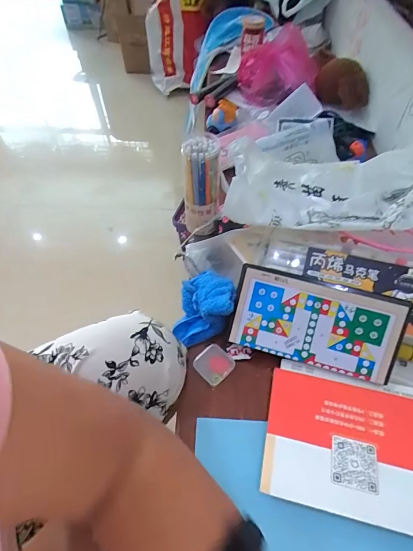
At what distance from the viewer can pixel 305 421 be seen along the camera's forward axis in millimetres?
398

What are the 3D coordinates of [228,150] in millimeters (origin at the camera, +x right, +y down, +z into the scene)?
(32, -186, 488)

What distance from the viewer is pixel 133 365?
0.376 metres

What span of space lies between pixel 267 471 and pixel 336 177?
0.435 metres

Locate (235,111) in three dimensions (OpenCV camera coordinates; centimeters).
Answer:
(6.9, -39.2, 78.4)

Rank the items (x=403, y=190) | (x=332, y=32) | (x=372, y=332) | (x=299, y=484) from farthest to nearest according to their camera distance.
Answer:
(x=332, y=32), (x=403, y=190), (x=372, y=332), (x=299, y=484)

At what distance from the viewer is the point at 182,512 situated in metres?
0.194

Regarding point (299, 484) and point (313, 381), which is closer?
point (299, 484)

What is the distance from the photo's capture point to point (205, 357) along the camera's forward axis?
17.68 inches

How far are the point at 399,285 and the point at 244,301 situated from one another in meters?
0.212

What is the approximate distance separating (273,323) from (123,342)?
19.6cm

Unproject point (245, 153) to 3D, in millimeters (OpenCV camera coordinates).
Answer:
(60, -188, 501)

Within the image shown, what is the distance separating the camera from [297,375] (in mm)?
431

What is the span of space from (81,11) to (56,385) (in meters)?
2.020

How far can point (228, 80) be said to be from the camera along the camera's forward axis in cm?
86.9

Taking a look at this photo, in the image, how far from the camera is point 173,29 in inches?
54.02

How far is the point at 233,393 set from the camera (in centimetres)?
43.9

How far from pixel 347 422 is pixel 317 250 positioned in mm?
226

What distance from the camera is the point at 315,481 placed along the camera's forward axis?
0.359m

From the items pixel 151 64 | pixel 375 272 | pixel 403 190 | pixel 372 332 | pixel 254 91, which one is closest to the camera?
pixel 372 332

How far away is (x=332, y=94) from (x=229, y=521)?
87.8 centimetres

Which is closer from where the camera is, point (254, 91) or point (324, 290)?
point (324, 290)
